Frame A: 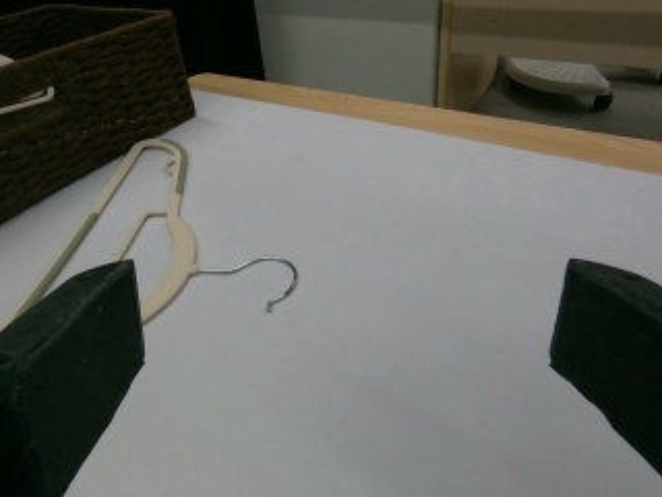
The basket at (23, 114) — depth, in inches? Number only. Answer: 15.2
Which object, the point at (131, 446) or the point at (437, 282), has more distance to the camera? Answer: point at (437, 282)
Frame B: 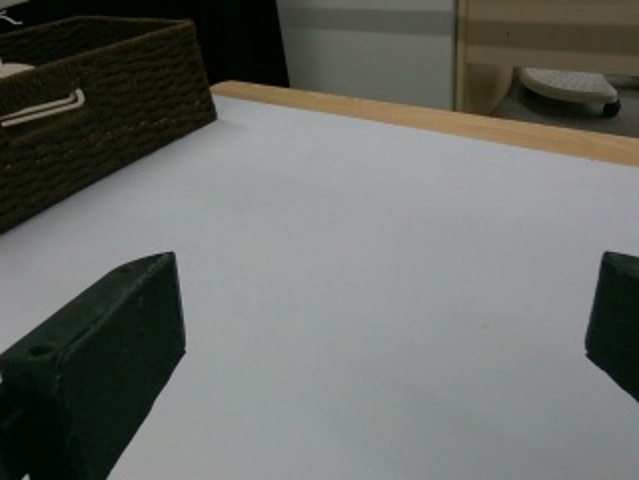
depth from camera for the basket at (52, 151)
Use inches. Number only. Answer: 17.3
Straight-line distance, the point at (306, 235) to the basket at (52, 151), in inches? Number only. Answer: 10.9
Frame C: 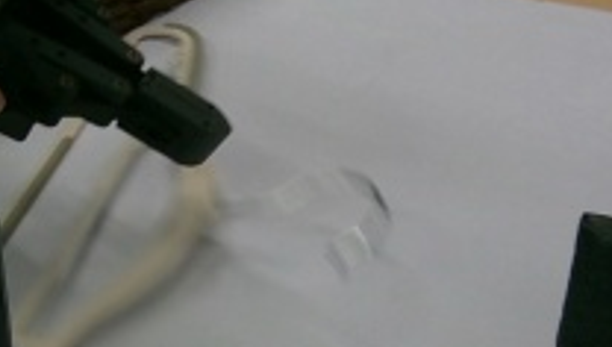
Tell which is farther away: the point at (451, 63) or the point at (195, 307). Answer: point at (451, 63)
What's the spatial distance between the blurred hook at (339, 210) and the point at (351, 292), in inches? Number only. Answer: 2.0
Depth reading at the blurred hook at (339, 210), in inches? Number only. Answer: 12.0
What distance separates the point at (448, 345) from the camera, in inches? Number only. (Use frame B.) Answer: 9.8
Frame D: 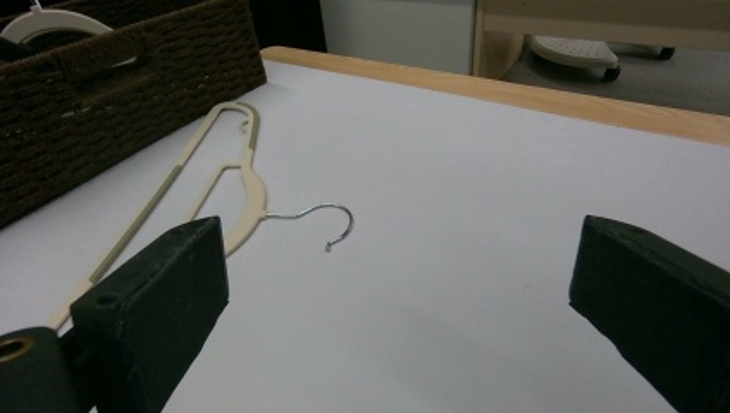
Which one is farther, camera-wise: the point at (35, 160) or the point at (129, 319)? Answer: point at (35, 160)
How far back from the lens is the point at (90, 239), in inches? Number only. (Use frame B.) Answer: 15.7
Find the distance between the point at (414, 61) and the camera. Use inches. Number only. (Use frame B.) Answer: 59.1
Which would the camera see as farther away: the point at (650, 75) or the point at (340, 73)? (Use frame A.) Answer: point at (650, 75)
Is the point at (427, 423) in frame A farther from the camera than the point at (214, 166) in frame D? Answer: No.
